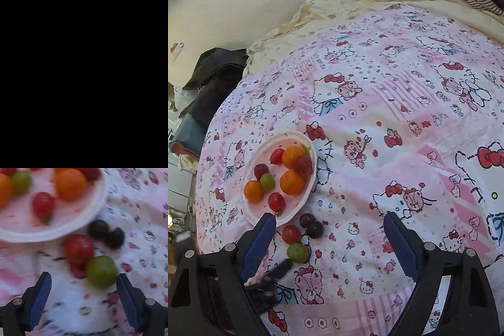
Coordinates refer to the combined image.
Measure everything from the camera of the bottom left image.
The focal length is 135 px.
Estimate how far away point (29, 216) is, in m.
0.16
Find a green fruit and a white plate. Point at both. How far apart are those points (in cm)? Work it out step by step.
Green fruit: pixel (101, 271), depth ≈ 12.2 cm
White plate: pixel (95, 204), depth ≈ 15.8 cm
Offset in the image plane ≈ 7.4 cm
Depth offset = 15.8 - 12.2 = 3.6 cm
Distance = sqrt(offset in the image plane^2 + depth offset^2) = sqrt(7.4^2 + 3.6^2) = 8.2 cm
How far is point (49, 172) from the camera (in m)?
0.19
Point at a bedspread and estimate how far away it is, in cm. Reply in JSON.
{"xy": [159, 173], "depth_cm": 22.6}
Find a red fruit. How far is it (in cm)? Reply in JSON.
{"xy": [79, 249], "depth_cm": 13.3}
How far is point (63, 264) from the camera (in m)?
0.14
